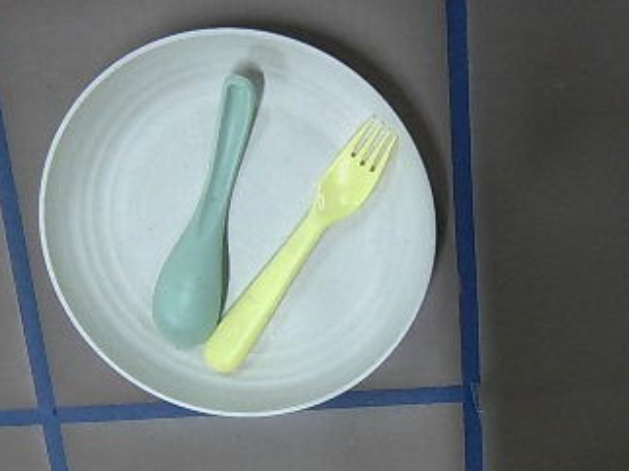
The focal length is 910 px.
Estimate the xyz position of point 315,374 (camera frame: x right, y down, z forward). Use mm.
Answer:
(1, 75, 490)

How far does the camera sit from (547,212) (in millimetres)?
466

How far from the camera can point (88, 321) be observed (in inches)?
19.53

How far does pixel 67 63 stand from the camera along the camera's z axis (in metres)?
0.48

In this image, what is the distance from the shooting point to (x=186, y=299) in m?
0.48

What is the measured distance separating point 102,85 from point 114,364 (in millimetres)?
146

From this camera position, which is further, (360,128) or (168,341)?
(168,341)

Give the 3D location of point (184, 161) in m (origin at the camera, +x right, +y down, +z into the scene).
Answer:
(-0.066, -0.038, 0.481)

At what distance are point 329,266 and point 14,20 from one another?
197 mm

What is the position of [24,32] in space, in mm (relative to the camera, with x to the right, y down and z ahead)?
(-142, -100, 474)

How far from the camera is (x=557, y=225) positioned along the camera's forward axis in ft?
1.53

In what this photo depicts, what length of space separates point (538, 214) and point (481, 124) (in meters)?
0.06

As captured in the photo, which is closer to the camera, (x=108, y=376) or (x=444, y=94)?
(x=444, y=94)

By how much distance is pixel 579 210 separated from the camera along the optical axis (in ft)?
1.52

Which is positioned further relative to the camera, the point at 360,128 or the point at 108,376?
the point at 108,376

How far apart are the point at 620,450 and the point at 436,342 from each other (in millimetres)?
121

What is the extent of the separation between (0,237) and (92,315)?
0.06m

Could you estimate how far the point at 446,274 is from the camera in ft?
1.58

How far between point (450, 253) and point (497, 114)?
0.08 metres

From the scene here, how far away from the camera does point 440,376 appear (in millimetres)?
495

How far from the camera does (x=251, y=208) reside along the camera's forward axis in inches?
19.00
